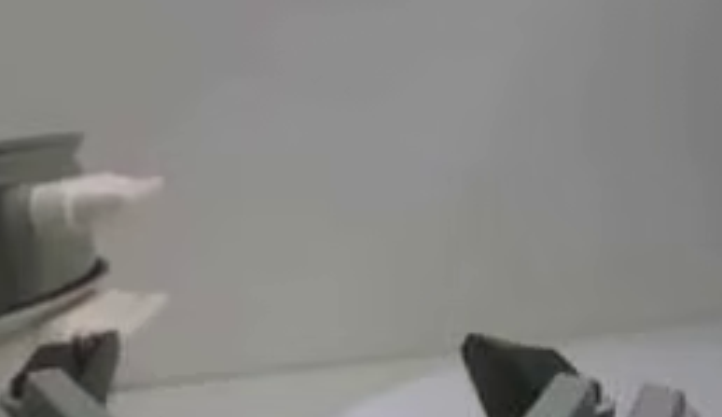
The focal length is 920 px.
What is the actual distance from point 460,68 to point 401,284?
0.19 metres

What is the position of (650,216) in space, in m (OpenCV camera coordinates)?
(0.233, 0.005, 0.784)

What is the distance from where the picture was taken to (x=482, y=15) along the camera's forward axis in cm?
76.1

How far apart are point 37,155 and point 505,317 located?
1.569 feet

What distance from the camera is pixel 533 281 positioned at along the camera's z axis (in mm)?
790

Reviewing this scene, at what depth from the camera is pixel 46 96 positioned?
77.3cm

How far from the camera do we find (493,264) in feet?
2.59

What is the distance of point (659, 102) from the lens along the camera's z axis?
77.2 cm

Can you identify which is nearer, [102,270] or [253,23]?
[102,270]

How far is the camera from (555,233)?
2.576ft

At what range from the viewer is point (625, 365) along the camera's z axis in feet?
2.30

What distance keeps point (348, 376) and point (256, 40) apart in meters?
0.29

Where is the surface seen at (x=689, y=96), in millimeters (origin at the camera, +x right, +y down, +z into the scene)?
(263, -92, 771)

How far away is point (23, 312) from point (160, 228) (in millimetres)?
394

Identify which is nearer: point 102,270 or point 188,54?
point 102,270

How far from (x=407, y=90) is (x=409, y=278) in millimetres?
157

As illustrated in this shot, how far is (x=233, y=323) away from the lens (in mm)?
793

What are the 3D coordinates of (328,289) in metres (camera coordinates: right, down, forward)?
(-0.030, 0.068, 0.790)

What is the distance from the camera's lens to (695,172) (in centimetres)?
77.9

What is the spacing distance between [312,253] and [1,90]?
0.31m
